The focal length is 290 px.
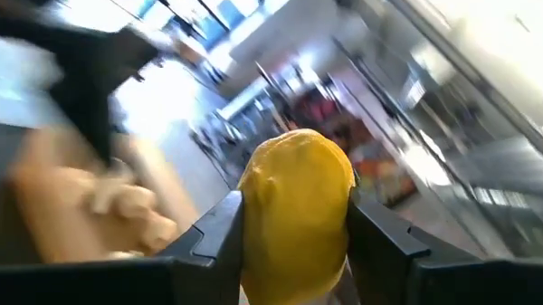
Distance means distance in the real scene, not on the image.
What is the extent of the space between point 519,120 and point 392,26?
2100mm

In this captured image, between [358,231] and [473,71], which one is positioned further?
[473,71]

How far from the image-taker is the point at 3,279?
3.4cm

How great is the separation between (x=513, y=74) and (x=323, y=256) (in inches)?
158.02

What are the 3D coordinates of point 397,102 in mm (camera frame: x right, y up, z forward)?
(2001, 788, 4651)

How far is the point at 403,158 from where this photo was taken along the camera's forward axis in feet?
14.45

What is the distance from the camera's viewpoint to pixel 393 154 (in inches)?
173.41

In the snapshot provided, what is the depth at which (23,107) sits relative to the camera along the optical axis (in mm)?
391

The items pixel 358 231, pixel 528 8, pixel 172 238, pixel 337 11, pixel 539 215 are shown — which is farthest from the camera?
pixel 337 11

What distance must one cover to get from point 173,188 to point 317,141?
0.40 m

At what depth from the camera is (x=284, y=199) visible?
0.303 feet

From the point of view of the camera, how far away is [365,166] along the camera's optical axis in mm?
4413

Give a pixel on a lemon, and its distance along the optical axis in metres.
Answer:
[296,205], 0.092 metres

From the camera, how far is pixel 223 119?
4.29 meters

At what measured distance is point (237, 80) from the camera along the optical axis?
5.09 m

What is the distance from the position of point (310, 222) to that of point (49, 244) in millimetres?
308

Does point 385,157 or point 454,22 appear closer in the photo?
point 454,22

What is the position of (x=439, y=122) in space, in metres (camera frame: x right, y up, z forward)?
(2.520, 0.448, 4.392)
